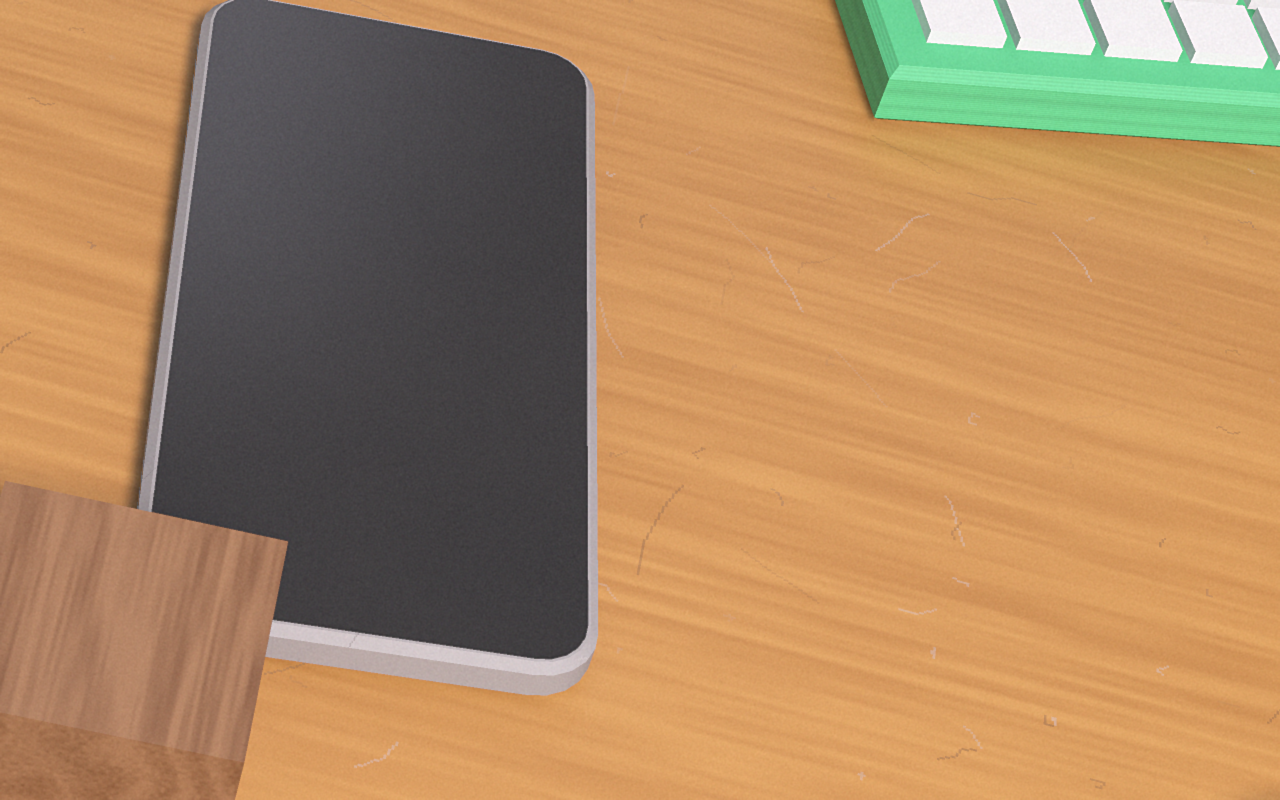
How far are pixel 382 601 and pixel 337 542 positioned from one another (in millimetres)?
13

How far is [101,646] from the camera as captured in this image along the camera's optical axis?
0.44 metres

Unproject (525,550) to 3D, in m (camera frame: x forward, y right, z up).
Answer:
(0.516, -0.018, -0.024)

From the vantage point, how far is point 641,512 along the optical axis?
0.54 m

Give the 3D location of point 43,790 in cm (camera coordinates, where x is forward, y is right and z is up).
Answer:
(43.9, -8.1, -5.3)

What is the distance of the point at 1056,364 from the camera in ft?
1.94

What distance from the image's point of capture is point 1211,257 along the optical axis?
2.052ft

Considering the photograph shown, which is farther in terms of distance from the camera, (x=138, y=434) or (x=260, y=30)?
(x=260, y=30)

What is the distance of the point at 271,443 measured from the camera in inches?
20.44

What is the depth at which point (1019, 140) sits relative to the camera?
0.64 m

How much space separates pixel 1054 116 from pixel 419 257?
5.76 inches

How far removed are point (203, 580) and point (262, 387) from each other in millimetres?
80

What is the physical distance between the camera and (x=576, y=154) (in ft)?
1.93

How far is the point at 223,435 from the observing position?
0.52 meters

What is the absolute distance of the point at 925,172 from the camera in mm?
622

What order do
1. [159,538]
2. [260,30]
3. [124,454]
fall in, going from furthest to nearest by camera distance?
[260,30] > [124,454] > [159,538]

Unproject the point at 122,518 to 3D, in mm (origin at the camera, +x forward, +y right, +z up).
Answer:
(457, -74, -17)

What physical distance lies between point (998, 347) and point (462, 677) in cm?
14.1

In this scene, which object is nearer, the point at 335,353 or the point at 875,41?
the point at 335,353

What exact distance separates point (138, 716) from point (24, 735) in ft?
0.05

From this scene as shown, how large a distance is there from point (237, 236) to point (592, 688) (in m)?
0.10

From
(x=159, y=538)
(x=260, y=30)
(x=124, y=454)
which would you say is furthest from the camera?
(x=260, y=30)
